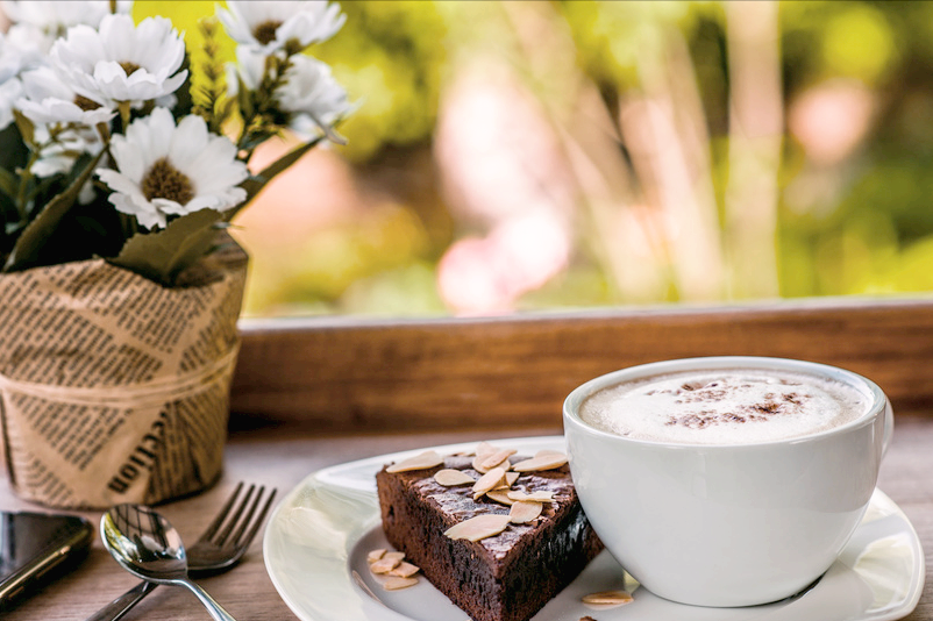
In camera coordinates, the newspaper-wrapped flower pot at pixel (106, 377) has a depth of forty-five centimetres.
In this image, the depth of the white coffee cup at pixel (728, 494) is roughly thirty-four centimetres.
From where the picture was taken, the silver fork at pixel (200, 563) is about forty-one centimetres away.
